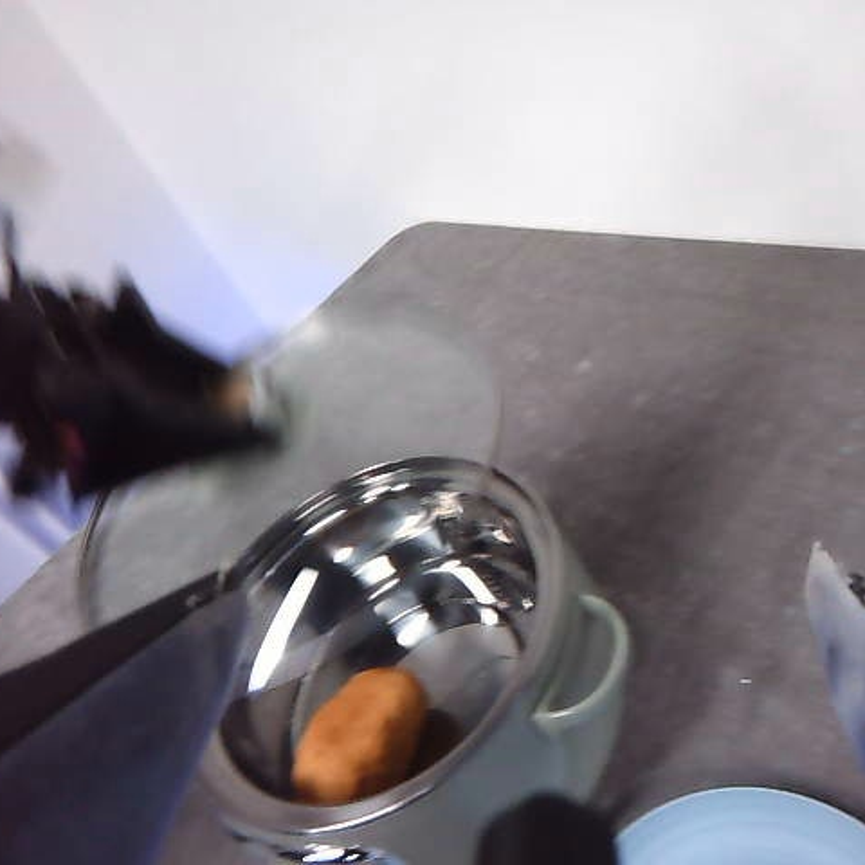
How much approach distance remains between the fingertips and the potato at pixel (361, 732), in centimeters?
24.1 cm more.
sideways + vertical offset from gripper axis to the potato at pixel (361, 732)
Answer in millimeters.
Move the gripper 94 mm left and 244 mm down.
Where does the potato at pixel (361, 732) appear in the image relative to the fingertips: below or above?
In the image, the potato at pixel (361, 732) is below the fingertips.
